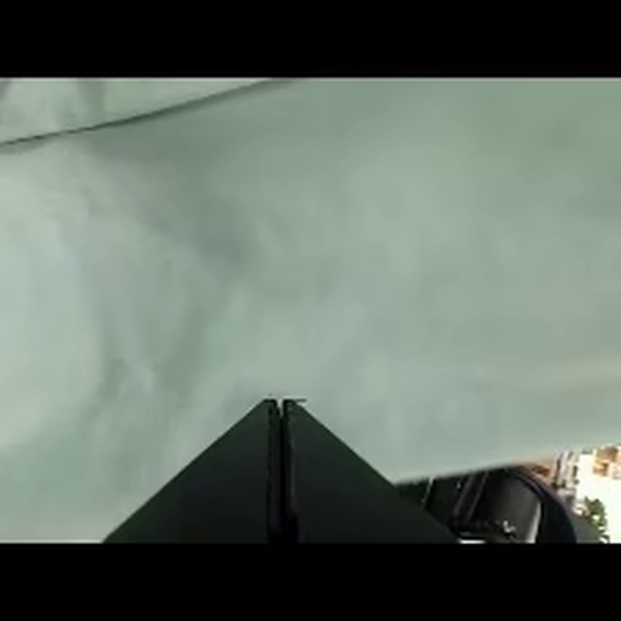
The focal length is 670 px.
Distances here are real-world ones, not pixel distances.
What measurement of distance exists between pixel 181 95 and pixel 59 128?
6.9cm

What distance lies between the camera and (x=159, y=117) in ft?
0.953

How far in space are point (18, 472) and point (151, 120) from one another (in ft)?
0.505

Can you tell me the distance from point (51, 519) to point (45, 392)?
0.174 ft

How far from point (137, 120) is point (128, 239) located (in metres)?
0.050

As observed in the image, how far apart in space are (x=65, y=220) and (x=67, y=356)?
5.4 cm

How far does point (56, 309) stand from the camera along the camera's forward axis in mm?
258

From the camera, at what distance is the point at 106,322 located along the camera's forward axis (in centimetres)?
28.0

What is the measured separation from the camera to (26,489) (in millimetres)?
255

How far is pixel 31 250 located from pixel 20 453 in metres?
0.076

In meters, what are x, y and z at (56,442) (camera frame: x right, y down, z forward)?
(-0.093, 0.048, 0.265)

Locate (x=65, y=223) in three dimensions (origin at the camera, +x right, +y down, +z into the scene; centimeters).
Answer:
(-8.6, -3.8, 25.6)

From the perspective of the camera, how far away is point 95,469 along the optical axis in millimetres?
283

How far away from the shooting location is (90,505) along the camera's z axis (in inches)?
11.16

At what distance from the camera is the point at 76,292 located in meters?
0.264

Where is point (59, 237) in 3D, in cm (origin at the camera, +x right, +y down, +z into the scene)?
(-8.8, -3.2, 25.5)

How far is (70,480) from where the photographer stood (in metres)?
0.273

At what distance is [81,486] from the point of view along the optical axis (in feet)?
0.914
